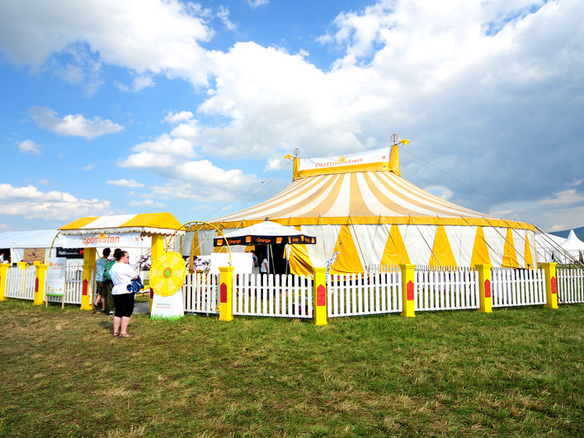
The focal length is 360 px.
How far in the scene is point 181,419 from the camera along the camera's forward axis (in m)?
2.92

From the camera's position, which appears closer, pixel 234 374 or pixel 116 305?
pixel 234 374

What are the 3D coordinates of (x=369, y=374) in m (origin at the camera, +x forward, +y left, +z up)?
(3.87, -0.83, -1.66)

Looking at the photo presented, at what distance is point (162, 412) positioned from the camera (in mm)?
3063

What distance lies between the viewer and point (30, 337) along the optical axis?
5894 millimetres

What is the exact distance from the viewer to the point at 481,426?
2738 millimetres

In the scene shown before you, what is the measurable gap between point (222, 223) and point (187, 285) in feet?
18.7

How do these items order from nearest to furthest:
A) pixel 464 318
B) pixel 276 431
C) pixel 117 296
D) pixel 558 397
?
pixel 276 431 → pixel 558 397 → pixel 117 296 → pixel 464 318

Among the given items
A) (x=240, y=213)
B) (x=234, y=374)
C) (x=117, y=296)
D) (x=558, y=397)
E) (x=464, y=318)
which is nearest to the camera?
(x=558, y=397)

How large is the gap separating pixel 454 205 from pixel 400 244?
14.1 feet

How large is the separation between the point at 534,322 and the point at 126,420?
21.3 feet

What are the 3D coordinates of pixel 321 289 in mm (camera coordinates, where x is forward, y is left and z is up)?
(6512, -528, -1254)

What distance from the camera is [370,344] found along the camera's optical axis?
16.6 feet

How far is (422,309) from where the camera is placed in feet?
23.8

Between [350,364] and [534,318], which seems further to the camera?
[534,318]

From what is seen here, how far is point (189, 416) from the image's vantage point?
9.77 ft

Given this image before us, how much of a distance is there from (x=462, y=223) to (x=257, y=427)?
10.9 metres

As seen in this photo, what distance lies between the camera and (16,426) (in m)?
2.84

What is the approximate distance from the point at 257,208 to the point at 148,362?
10495 mm

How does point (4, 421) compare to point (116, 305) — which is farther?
point (116, 305)

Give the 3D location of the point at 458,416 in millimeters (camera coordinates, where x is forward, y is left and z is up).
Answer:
(2887, -1327, -1579)

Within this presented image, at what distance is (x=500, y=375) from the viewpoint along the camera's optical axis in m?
3.76

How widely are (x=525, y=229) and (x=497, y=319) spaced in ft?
27.4
